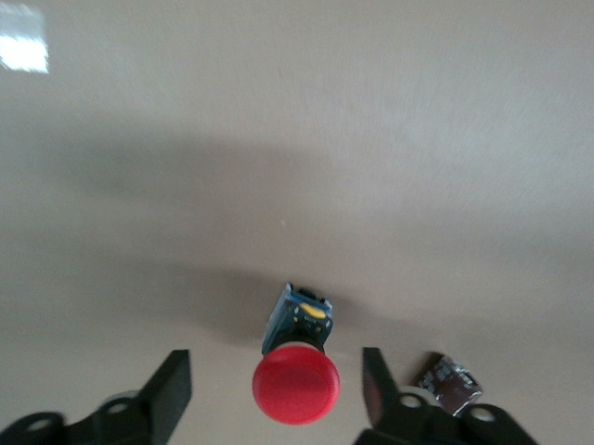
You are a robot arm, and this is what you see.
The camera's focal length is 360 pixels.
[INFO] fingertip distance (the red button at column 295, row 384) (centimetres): 1.4
